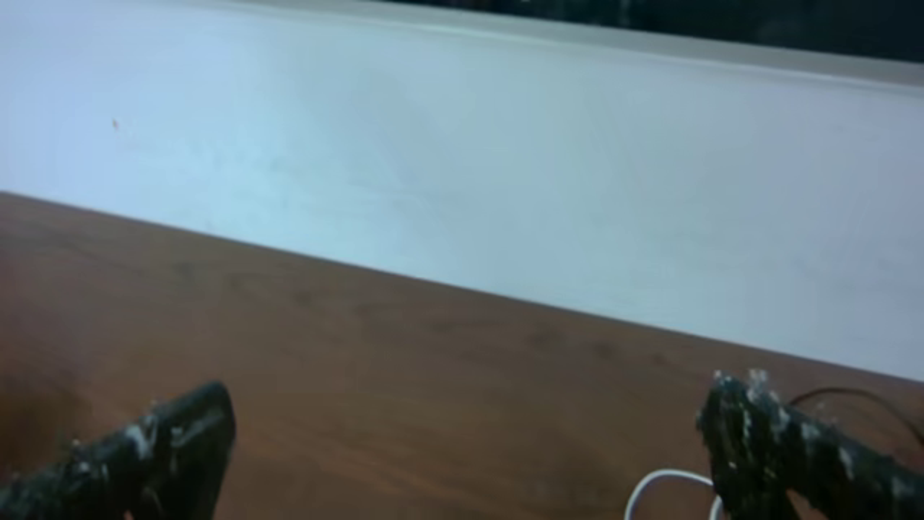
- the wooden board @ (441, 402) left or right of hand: left
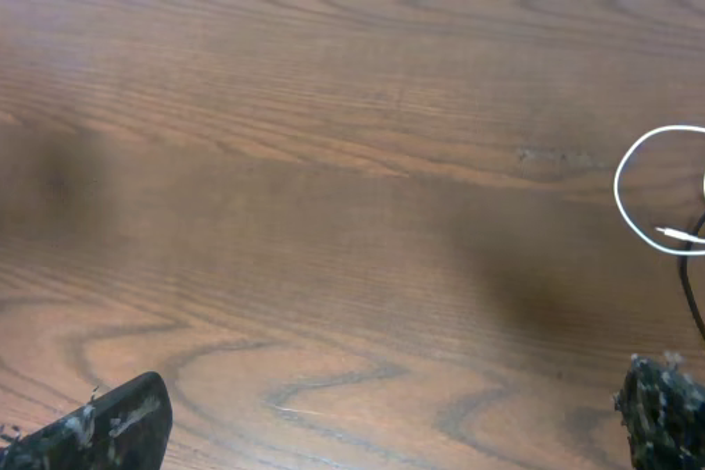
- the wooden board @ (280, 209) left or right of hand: left
